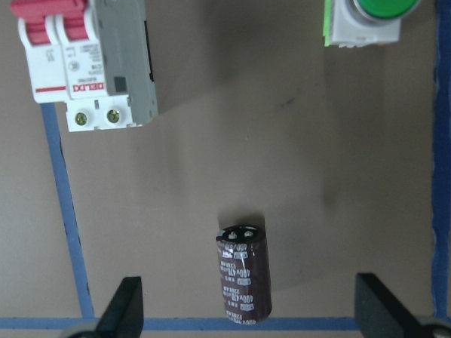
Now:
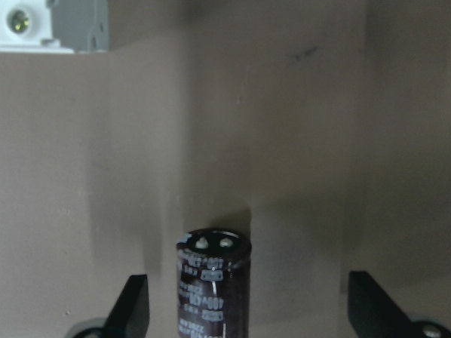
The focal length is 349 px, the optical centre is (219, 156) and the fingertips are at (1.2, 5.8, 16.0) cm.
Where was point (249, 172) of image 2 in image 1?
[258, 185]
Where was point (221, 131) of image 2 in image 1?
[237, 159]
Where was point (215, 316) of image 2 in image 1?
[245, 281]
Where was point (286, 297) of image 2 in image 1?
[296, 269]
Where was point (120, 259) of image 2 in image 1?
[178, 252]
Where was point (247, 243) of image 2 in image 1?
[262, 232]
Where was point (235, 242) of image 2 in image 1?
[254, 233]
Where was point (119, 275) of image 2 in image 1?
[179, 263]
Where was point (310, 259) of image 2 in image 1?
[308, 241]
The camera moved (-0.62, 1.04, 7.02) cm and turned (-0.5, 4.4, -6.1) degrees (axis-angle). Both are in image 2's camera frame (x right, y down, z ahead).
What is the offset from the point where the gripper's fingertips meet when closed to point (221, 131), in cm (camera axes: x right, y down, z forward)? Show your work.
Same point in image 1: (237, 159)
Lens distortion: small
Corrected for the turn = (237, 159) rotated by (0.5, -4.4, 6.1) degrees = (210, 156)
Shift in y = 156 - 131 = 25 px
Pixels from centre = 156 - 156 = 0 px
Depth = (focal length · move down - pixels from centre · move ahead) / shift = (349 · 1.04 - 0 · 7.02) / 25 = (362.96 - 0) / 25 = 362.96 / 25 = 14.5 cm
Right of the camera = (x - centre x) · depth / focal length = (221 - 219) · 14.5 / 349 = 0.1 cm
Down from the camera = (y - centre y) · depth / focal length = (131 - 156) · 14.5 / 349 = -1.0 cm
Offset = (right, down, depth) - fingertips = (0.1, -1.0, 14.5) - (1.2, 5.8, 16.0) = (-1.1, -6.8, -1.5) cm
Would closing now pinch that exact spot? no
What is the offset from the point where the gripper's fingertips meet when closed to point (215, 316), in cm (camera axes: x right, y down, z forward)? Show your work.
Same point in image 1: (245, 281)
Lens distortion: small
Corrected for the turn = (245, 281) rotated by (0.5, -4.4, 6.1) degrees = (205, 278)
Shift in y = 278 - 316 = -38 px
Pixels from centre = 278 - 156 = 122 px
Depth = (focal length · move down - pixels from centre · move ahead) / shift = (349 · 1.04 - 122 · 7.02) / (-38) = (362.96 - 856.44) / (-38) = -493.48 / (-38) = 13.0 cm
Right of the camera = (x - centre x) · depth / focal length = (215 - 219) · 13.0 / 349 = -0.1 cm
Down from the camera = (y - centre y) · depth / focal length = (316 - 156) · 13.0 / 349 = 6.0 cm
Offset = (right, down, depth) - fingertips = (-0.1, 6.0, 13.0) - (1.2, 5.8, 16.0) = (-1.3, 0.2, -3.0) cm
Would closing now pinch that exact spot? maybe
